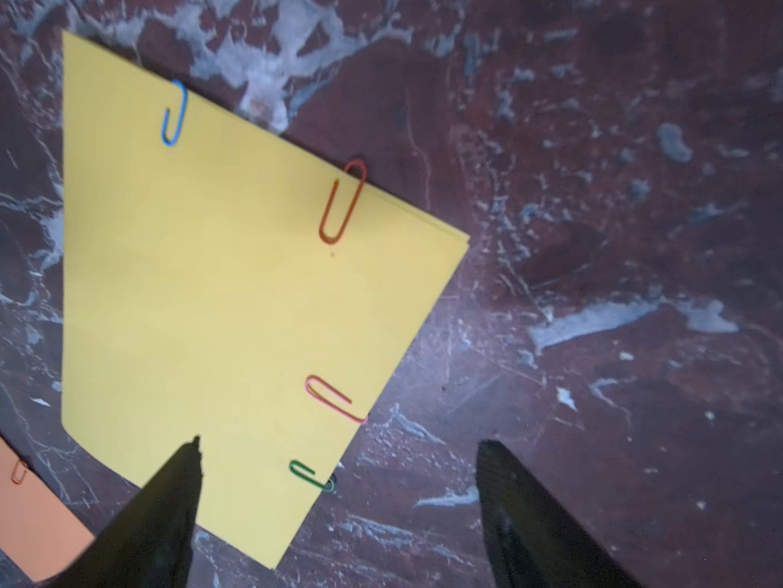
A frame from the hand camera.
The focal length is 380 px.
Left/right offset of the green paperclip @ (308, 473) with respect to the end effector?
left: 0.6 in
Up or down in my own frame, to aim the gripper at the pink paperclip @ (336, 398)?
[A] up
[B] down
[B]
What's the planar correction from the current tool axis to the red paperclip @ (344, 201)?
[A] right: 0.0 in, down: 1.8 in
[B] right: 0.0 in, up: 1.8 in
[B]
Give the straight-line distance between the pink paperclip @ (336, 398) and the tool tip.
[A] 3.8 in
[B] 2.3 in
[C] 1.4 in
[B]
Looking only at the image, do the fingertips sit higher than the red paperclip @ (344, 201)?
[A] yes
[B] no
[B]
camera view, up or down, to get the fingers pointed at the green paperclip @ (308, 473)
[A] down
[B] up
[A]
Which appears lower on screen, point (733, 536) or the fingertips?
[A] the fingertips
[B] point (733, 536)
[B]
